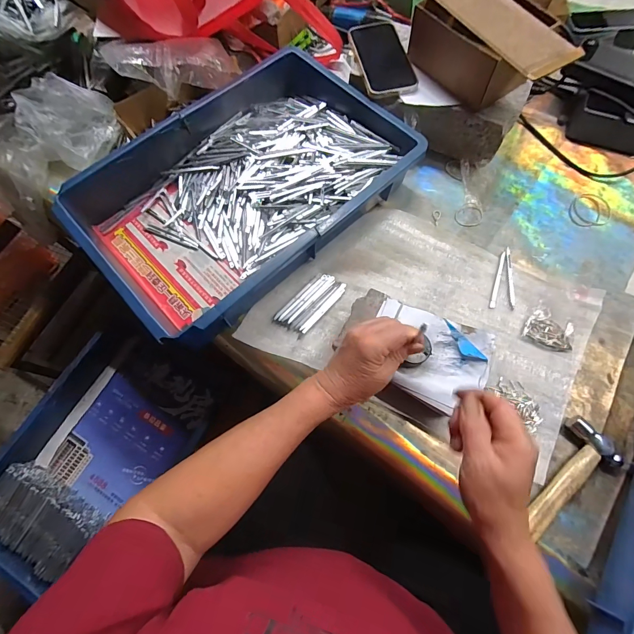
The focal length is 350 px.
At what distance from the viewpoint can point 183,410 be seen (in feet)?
2.224

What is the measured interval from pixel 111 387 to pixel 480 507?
68.3 centimetres

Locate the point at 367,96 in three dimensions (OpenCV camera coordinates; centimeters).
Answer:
(7.2, -31.4, 49.5)

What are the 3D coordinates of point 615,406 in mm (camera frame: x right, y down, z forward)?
(351, 105, 409)

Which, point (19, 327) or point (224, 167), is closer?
point (224, 167)

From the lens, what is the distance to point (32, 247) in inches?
37.29

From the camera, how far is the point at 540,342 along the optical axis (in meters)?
0.440

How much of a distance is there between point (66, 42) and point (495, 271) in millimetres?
815

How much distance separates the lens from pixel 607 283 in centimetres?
46.9

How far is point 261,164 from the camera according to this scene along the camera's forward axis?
50.2 centimetres

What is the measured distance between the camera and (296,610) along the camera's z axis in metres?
0.249

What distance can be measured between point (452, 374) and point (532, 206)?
1.001 feet

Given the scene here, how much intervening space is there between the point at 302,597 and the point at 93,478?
0.545 m

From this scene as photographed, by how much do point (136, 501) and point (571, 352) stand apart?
0.500 meters

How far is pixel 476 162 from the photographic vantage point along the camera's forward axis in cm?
52.8

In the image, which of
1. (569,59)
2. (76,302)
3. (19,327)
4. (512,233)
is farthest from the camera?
(76,302)

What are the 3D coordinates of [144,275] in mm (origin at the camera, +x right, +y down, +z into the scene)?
(-237, -57, 479)

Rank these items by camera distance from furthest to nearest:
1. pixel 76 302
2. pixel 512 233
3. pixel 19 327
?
pixel 76 302 → pixel 19 327 → pixel 512 233

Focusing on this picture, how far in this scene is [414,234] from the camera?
1.572 ft

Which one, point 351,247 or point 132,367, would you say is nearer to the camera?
point 351,247

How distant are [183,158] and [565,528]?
67.7cm

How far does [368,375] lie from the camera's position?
0.328 m

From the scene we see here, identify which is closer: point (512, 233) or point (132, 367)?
point (512, 233)
